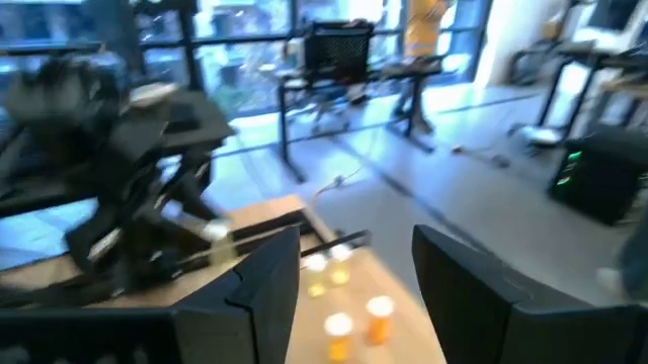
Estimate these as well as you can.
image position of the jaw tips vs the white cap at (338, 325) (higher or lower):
Higher.
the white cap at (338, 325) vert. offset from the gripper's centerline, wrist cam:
Down by 22.3cm.
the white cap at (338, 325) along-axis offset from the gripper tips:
19.1cm.
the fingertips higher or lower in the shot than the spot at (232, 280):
Higher.
